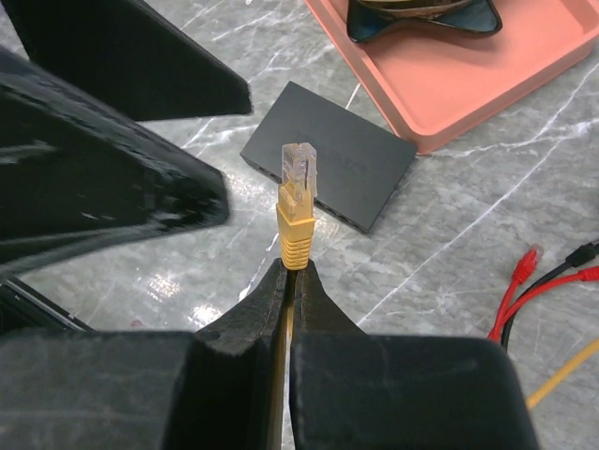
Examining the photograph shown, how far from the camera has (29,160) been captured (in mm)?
74

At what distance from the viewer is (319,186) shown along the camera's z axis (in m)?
0.377

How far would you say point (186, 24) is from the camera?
18.37 inches

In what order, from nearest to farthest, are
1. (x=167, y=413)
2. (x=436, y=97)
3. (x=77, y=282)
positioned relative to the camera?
(x=167, y=413) → (x=436, y=97) → (x=77, y=282)

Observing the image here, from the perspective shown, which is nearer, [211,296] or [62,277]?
[211,296]

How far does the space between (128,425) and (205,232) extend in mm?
392

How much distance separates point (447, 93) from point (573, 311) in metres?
0.248

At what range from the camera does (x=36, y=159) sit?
7.4 centimetres

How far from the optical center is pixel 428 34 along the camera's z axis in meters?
0.401

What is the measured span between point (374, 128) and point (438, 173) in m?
0.083

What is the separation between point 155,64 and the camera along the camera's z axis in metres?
0.137

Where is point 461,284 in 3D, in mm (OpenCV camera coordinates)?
(154, 61, 363)

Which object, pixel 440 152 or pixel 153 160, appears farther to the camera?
pixel 440 152

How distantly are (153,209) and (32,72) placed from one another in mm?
34

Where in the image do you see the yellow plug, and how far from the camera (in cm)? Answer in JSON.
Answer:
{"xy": [298, 187], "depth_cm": 11.1}

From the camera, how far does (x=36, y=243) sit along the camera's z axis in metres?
0.083

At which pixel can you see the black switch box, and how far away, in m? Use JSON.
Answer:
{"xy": [328, 155], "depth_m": 0.381}

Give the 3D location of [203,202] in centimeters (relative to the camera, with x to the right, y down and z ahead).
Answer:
(-2.4, -0.5, 8.6)

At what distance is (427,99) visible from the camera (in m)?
0.389
